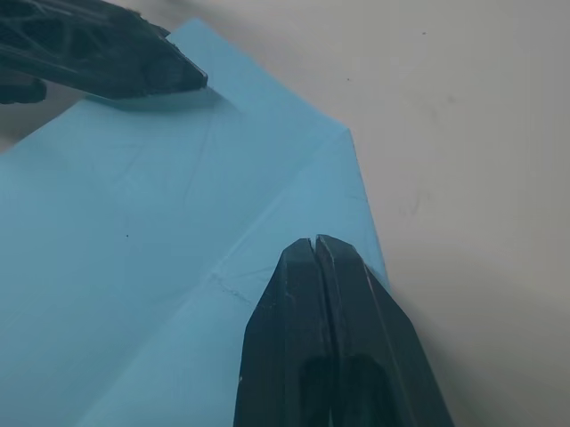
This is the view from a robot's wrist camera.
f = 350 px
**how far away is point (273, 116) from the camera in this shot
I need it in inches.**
The depth is 4.9 in.

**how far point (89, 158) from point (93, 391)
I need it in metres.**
Approximately 0.071 m.

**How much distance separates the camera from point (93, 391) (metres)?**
About 0.088 m from the camera.

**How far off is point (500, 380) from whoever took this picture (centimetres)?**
About 8.9 cm.

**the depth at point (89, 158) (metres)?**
I'd estimate 0.114 m.

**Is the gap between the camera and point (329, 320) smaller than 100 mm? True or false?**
true

